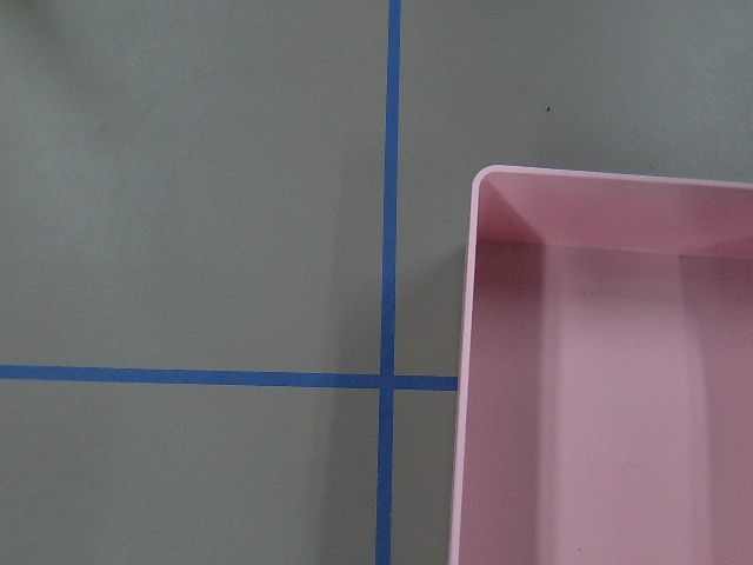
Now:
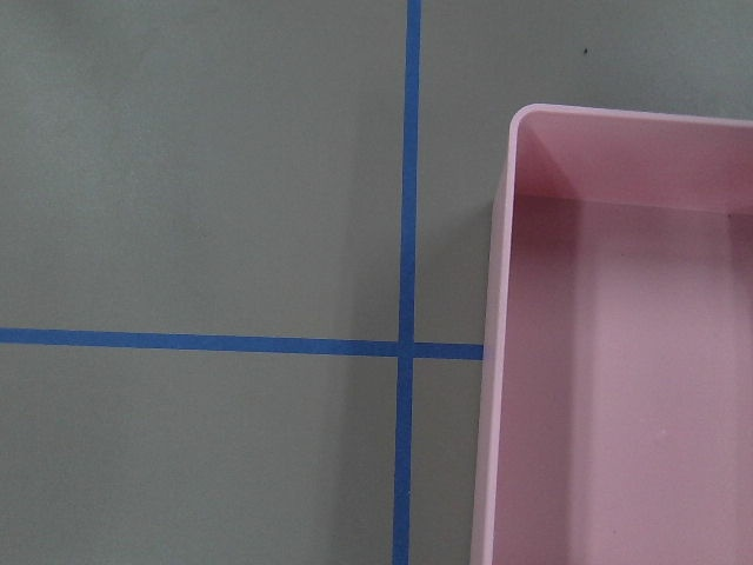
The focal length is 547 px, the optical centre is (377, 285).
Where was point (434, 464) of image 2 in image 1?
[414, 489]
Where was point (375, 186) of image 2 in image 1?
[359, 232]
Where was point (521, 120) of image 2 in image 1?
[482, 179]
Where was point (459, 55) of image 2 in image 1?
[434, 113]
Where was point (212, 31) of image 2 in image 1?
[210, 92]
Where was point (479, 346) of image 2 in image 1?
[454, 378]
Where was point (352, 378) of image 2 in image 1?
[337, 409]
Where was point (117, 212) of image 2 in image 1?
[121, 257]
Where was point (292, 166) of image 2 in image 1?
[282, 214]
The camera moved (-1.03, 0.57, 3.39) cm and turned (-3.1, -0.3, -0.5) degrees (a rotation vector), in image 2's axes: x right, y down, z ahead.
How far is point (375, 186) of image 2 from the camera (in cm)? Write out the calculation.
Match in image 1: (359, 232)
Lens distortion: small
Without the rotation = (359, 232) rotated by (3.1, 0.3, 0.5) degrees = (362, 202)
Shift in y = 202 - 186 = 16 px
Pixels from centre = 202 - 285 = -83 px
Depth = (focal length * move down - pixels from centre * move ahead) / shift = (547 * 0.57 - (-83) * 3.39) / 16 = (311.79 - (-281.37)) / 16 = 593.16 / 16 = 37.1 cm
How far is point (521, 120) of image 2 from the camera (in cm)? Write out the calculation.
Match in image 1: (482, 179)
Lens distortion: small
Without the rotation = (482, 179) rotated by (3.1, 0.3, 0.5) degrees = (487, 149)
Shift in x = 487 - 521 = -34 px
Pixels from centre = 487 - 377 = 110 px
Depth = (focal length * move right - pixels from centre * move ahead) / shift = (547 * (-1.03) - 110 * 3.39) / (-34) = (-563.41 - 372.9) / (-34) = -936.31 / (-34) = 27.5 cm
